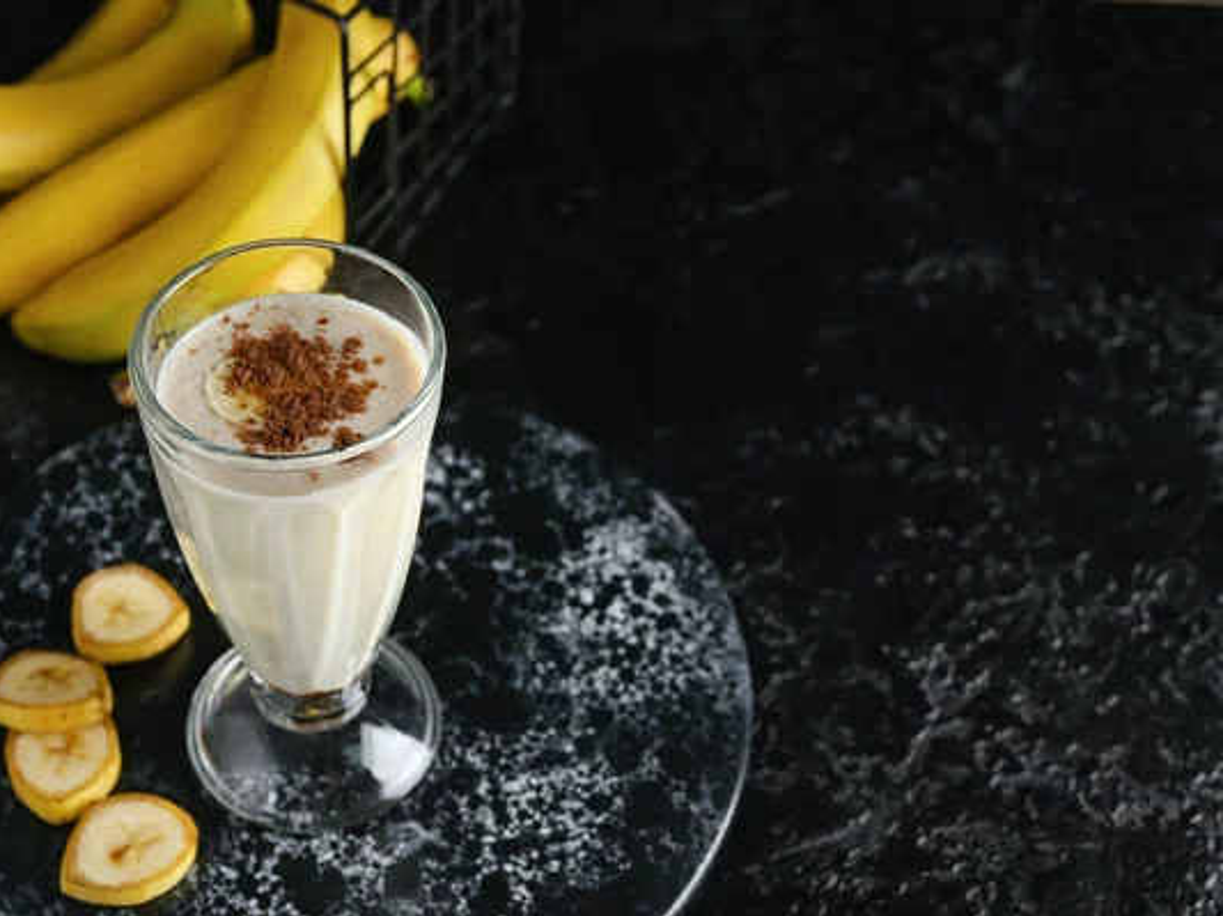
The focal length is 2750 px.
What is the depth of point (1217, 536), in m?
0.879
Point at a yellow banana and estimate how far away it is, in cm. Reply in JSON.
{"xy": [90, 203], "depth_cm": 89.4}
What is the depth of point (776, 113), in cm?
104.3
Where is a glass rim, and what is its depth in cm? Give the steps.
Position in the image: (283, 458)
Edge pixels: (129, 375), (446, 352)
Size in pixels = √((446 − 129)² + (375 − 352)²) = 318 px
Actual size ≈ 8.1 cm
Distance = focal length × actual size ÷ size in pixels = 2750 × 8.1 ÷ 318 = 70.0 cm
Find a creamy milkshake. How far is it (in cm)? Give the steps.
Position in the image: (299, 515)
Edge pixels: (290, 295), (308, 694)
Size in pixels = √((308 − 290)² + (694 − 295)²) = 399 px
Actual size ≈ 10.6 cm
Distance = focal length × actual size ÷ size in pixels = 2750 × 10.6 ÷ 399 = 73.1 cm
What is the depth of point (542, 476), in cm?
87.6
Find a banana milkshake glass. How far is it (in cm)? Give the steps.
Position in the image: (299, 519)
Edge pixels: (281, 239), (317, 832)
Size in pixels = √((317 − 281)² + (832 − 239)²) = 594 px
Actual size ≈ 16.0 cm
Distance = focal length × actual size ÷ size in pixels = 2750 × 16.0 ÷ 594 = 74.1 cm
